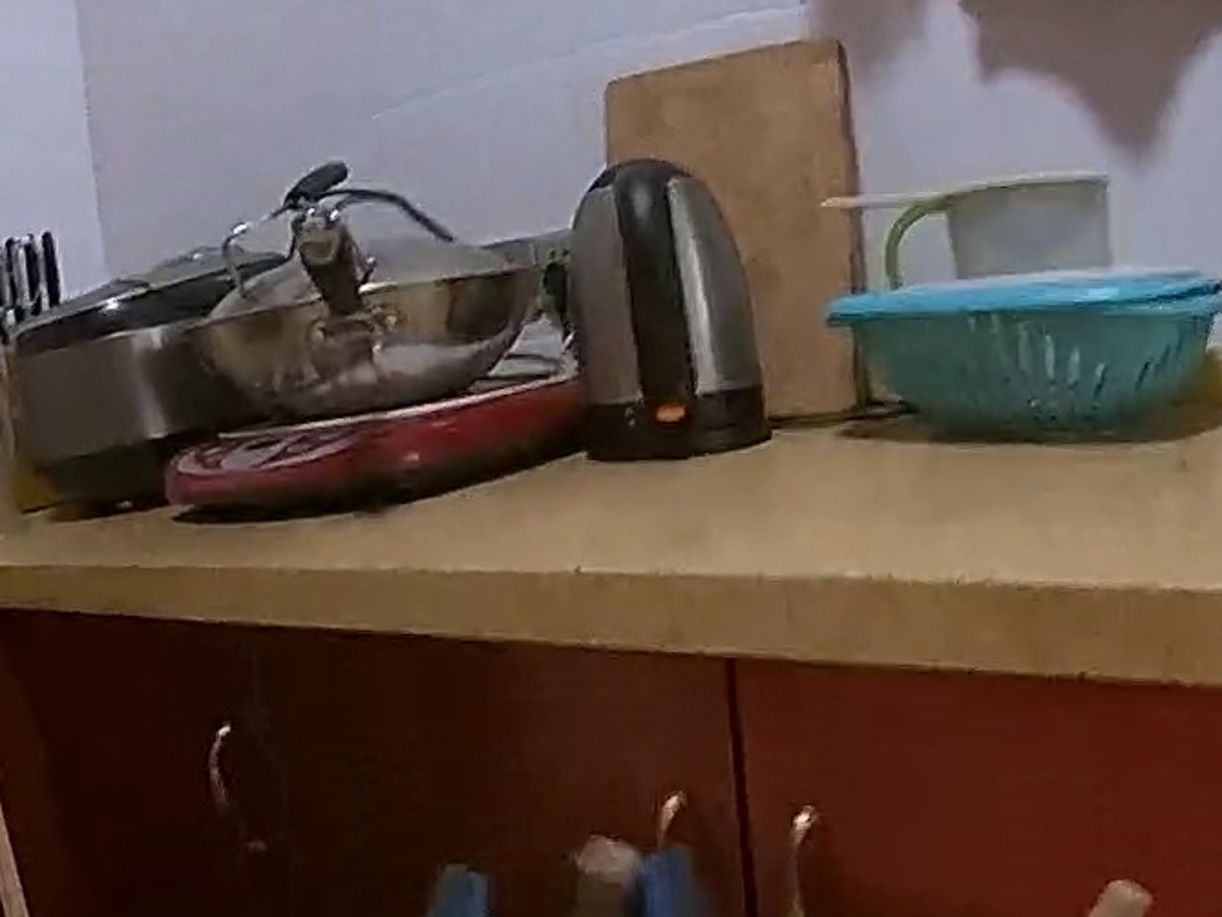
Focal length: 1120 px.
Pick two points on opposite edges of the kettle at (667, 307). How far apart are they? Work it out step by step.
Actual size ≈ 13.7 cm
Endpoints: (572, 318), (748, 299)
Apparent size = √((748 − 572)² + (318 − 299)²) = 177 px
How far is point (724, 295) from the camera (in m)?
0.814
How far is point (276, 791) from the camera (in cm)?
75.7
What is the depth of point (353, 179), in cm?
128.2
